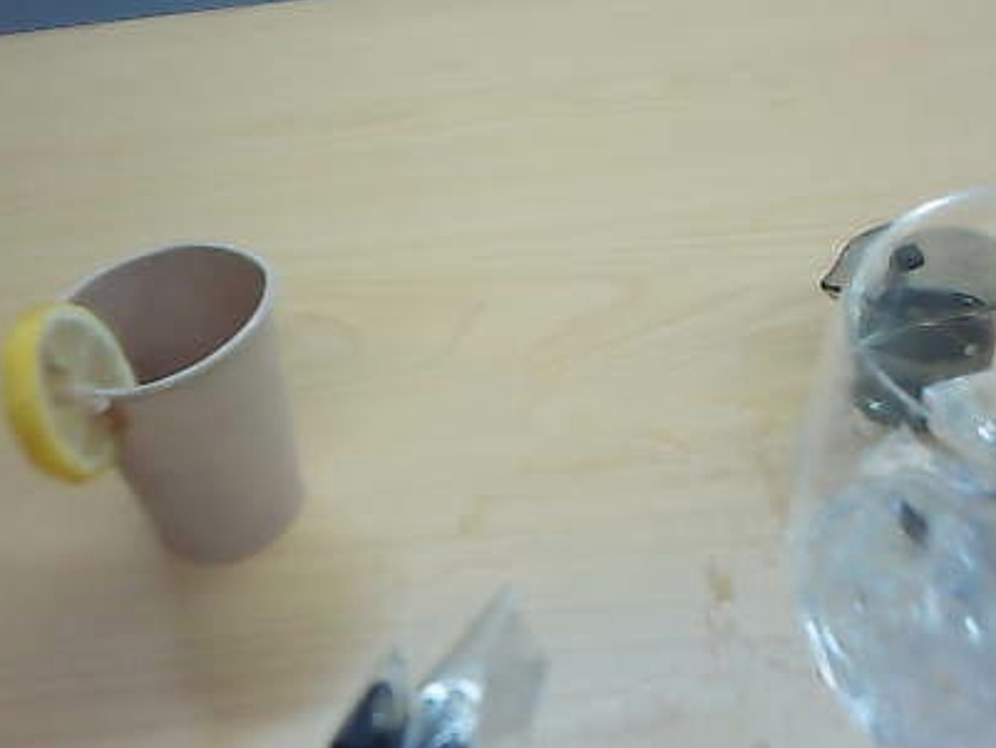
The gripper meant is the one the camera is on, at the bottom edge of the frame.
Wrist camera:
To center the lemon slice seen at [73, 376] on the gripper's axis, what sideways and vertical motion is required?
left: 122 mm; down: 107 mm

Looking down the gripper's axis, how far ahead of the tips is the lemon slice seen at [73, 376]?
approximately 212 mm

